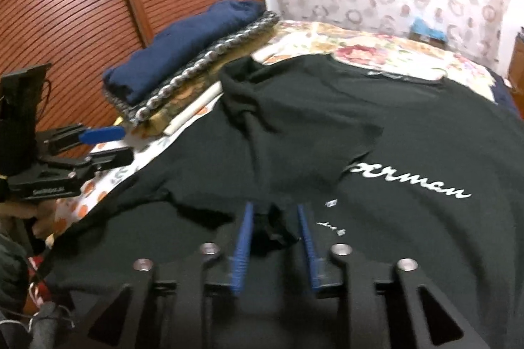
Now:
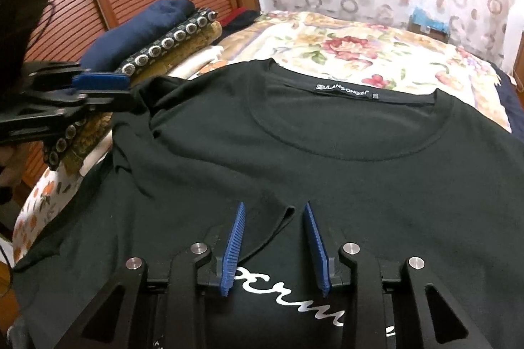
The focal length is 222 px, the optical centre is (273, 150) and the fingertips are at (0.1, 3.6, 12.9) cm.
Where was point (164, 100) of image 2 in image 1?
[255, 74]
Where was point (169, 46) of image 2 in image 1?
[250, 36]
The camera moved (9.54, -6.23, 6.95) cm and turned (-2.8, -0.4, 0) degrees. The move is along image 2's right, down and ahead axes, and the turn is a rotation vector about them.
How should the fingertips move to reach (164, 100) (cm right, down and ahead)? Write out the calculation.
In image 1: (255, 74)
Lens distortion: too large to triangulate
Depth by eye ≈ 21.2 cm
Right of the camera ≈ -11.6 cm
Down from the camera ≈ -5.4 cm
From the fingertips = (right, down, depth) - fingertips = (-11.6, -5.4, 21.2) - (0.1, 3.6, 12.9) = (-11.7, -9.0, 8.3) cm
If I closed now, would that point be between the fingertips? no
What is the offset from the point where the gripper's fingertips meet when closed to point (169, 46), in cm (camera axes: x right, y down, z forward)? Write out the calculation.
In image 1: (250, 36)
Lens distortion: too large to triangulate
Depth by eye ≈ 23.3 cm
Right of the camera ≈ -12.9 cm
Down from the camera ≈ -13.0 cm
From the fingertips = (right, down, depth) - fingertips = (-12.9, -13.0, 23.3) - (0.1, 3.6, 12.9) = (-13.0, -16.6, 10.4) cm
If I closed now, would that point be between the fingertips? no
